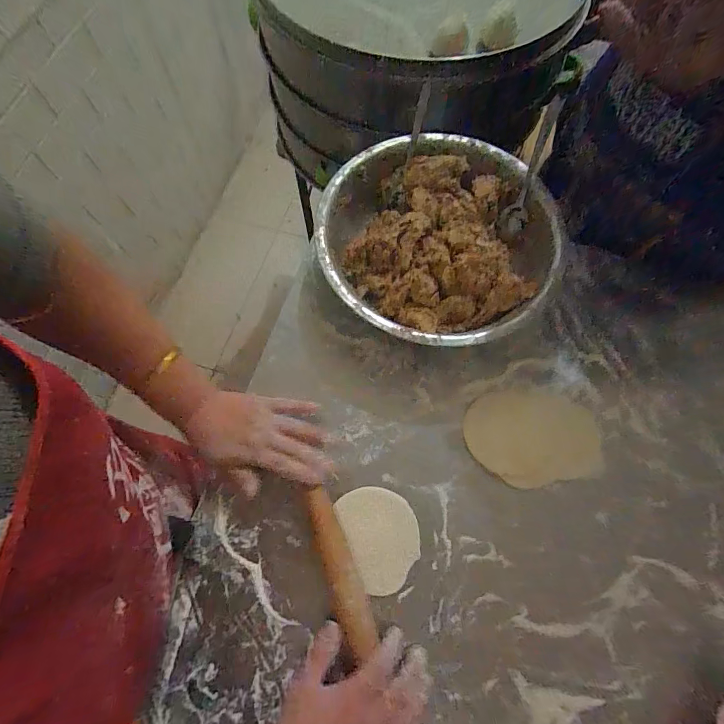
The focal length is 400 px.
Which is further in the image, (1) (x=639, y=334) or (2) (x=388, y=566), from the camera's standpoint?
(1) (x=639, y=334)

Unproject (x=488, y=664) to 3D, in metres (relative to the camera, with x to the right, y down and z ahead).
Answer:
(0.126, 0.302, 0.395)

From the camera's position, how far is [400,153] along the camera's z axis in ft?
1.72

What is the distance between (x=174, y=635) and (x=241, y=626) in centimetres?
6.7

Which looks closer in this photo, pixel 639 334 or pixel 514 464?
pixel 514 464

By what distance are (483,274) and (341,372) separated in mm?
208

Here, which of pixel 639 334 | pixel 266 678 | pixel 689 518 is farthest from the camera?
pixel 639 334

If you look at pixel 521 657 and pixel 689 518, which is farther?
pixel 689 518

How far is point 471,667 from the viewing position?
39.3 centimetres

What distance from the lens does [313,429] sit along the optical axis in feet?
1.42

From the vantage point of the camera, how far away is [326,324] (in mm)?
511

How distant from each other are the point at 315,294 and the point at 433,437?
23.3 centimetres

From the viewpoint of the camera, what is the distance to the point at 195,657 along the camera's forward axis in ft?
1.28

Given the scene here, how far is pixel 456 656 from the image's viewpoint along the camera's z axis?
39.4 cm

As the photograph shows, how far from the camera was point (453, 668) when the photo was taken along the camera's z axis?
15.38 inches

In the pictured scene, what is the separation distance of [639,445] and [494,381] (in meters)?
0.18

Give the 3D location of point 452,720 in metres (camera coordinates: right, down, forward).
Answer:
(0.087, 0.344, 0.379)

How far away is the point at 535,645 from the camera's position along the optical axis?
40.1cm

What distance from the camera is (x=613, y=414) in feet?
1.58

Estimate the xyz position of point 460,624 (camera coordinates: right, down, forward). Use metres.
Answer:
(0.101, 0.269, 0.405)

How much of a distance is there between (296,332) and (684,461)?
1.609ft

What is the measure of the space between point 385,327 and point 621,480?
32.6cm

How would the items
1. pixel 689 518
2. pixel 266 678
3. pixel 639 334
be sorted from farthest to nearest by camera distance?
pixel 639 334 > pixel 689 518 > pixel 266 678
